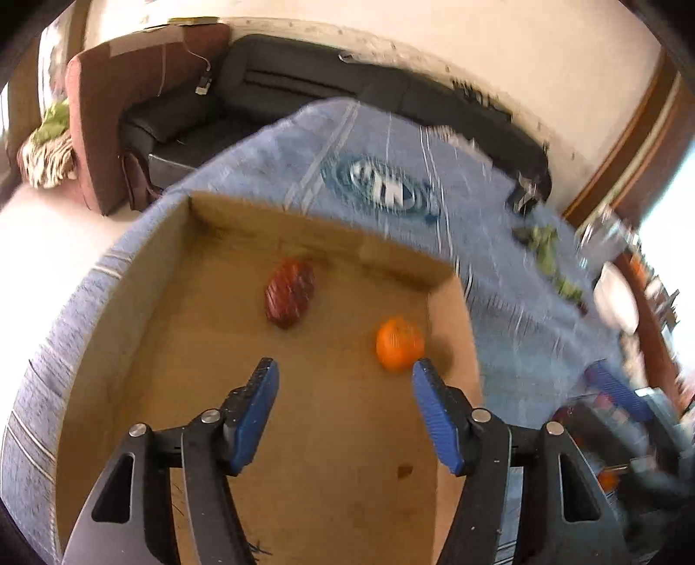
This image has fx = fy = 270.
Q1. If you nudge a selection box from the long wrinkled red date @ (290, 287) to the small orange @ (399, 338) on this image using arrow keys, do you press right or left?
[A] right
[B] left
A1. [A]

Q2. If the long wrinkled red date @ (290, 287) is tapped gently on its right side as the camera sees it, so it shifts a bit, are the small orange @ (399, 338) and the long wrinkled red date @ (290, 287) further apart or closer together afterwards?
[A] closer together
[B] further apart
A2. [B]

